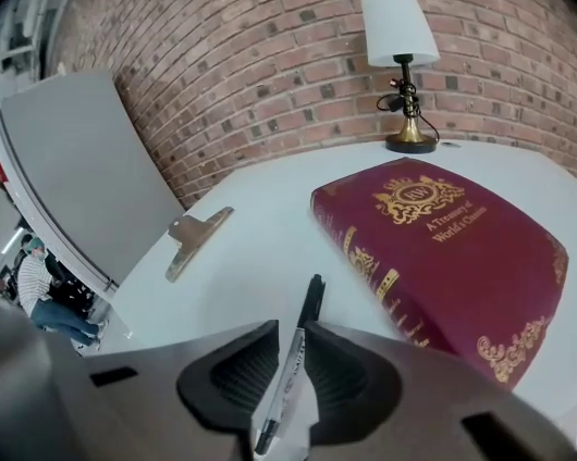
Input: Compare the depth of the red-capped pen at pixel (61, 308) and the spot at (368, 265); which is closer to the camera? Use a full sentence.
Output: I can't tell, because I don't see any red-capped pen.
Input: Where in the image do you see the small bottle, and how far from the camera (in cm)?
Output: This photo doesn't show any small bottle.
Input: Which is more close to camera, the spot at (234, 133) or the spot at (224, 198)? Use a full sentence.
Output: From the camera's viewpoint, the closer of the spot at (234, 133) and the spot at (224, 198) is the spot at (224, 198).
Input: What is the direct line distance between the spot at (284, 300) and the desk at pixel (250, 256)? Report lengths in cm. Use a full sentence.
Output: Measured in 3D, the distance from the spot at (284, 300) to the desk at pixel (250, 256) is 8.3 cm.
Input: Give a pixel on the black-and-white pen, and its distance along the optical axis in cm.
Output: (305, 316), 12.3 cm
